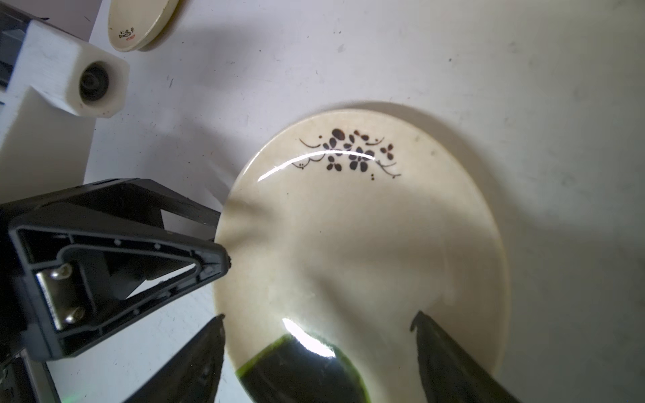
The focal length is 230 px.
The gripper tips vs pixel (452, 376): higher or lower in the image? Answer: In the image, the gripper tips appear higher than pixel (452, 376).
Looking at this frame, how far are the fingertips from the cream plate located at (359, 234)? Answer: It's 4.5 centimetres.
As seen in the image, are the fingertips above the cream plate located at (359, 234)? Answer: No.
